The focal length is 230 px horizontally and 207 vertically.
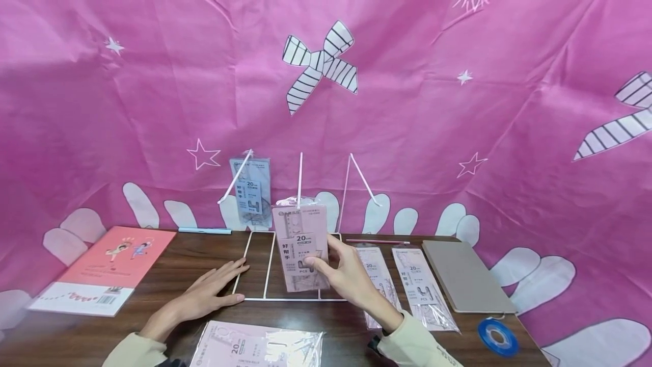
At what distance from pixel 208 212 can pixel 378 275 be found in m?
0.465

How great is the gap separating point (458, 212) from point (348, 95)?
487 mm

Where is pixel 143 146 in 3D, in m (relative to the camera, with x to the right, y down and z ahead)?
(-0.370, -0.087, 0.488)

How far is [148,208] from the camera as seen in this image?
59.7 centimetres

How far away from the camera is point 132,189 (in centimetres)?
56.4

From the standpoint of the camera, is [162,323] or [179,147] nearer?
[162,323]

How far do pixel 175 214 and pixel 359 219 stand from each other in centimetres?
49.6

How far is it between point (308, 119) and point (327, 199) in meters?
0.241

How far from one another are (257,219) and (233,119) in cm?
28.6

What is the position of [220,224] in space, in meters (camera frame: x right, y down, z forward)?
(-0.276, 0.123, 0.643)

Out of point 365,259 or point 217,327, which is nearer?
point 217,327

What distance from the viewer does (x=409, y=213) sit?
656mm

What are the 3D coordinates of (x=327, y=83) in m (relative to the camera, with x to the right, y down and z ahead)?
(0.013, -0.206, 0.434)

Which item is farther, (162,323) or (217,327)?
(217,327)

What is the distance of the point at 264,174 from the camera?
519mm

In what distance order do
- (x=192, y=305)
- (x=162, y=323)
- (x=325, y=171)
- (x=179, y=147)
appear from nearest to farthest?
(x=162, y=323)
(x=192, y=305)
(x=179, y=147)
(x=325, y=171)

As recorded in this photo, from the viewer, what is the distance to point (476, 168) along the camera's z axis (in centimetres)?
57.7

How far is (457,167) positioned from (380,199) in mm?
201

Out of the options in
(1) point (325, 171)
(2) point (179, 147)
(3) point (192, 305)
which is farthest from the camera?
(1) point (325, 171)

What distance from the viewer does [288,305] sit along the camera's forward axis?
502mm

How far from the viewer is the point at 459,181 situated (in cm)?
59.2

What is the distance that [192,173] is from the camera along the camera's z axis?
0.520 metres

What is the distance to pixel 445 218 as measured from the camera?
68.8cm
